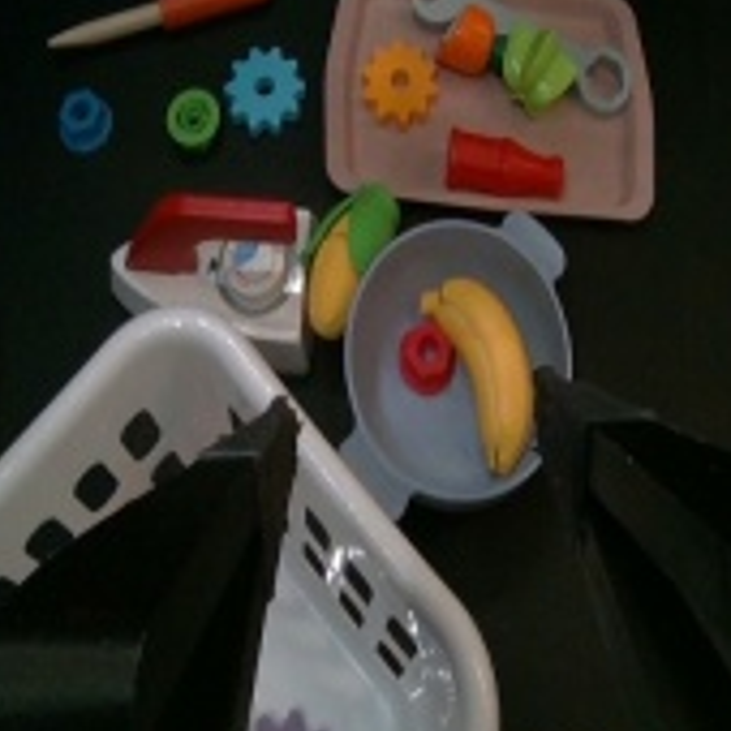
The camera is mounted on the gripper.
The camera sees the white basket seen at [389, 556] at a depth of 26 cm.
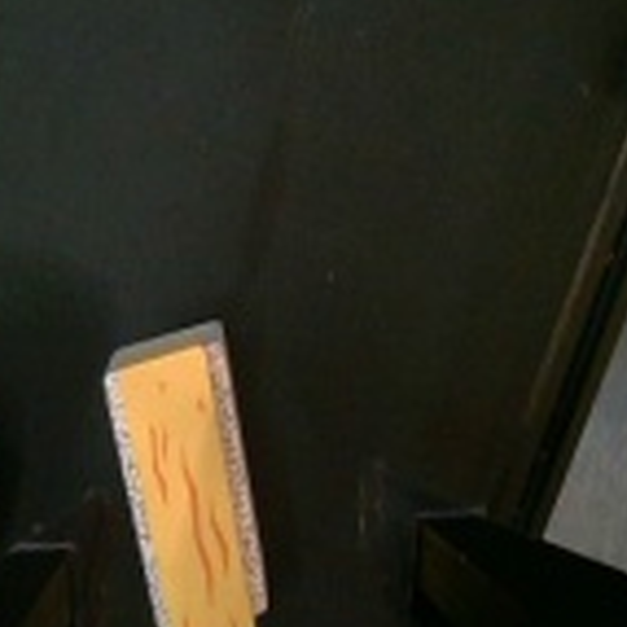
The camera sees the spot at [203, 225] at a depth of 22 cm.
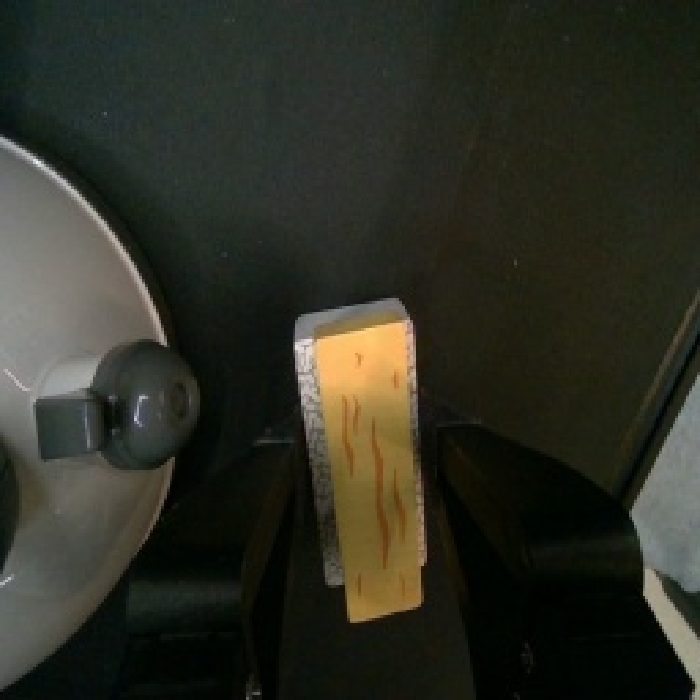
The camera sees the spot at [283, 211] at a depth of 15 cm.
